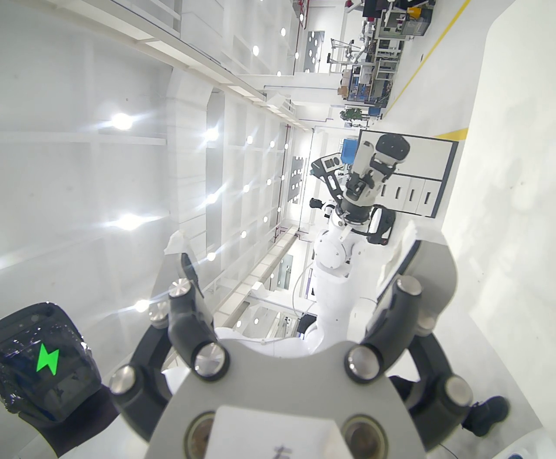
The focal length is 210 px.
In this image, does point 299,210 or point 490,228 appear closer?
point 490,228

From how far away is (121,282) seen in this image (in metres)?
2.932

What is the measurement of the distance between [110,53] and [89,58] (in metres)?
0.282

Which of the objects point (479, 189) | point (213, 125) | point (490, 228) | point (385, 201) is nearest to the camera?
point (490, 228)

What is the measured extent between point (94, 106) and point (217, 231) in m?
3.093

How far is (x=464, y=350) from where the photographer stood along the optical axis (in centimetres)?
119.7

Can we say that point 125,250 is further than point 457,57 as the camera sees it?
Yes

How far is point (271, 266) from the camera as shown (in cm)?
671.0

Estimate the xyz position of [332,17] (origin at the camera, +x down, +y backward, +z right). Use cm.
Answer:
(-570.7, -573.9, 138.9)

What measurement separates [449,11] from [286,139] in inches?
194.29

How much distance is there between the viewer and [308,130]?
664.9cm

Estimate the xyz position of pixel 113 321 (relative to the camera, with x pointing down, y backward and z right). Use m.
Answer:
(1.605, -2.862, -2.565)

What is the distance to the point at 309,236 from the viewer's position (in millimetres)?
6883

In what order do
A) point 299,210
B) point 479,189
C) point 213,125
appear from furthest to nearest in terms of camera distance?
1. point 299,210
2. point 213,125
3. point 479,189

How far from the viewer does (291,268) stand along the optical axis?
710.5 centimetres

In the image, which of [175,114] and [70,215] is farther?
[175,114]

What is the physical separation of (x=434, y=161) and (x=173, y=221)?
3.845 meters

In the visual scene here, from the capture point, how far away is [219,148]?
4365 mm

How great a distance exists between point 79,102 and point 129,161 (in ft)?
2.803

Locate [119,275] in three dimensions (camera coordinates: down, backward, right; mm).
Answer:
(903, -2885, -2431)

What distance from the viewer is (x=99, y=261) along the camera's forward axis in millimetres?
2602

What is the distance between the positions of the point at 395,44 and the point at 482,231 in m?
5.693

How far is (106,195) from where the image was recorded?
2.586 meters
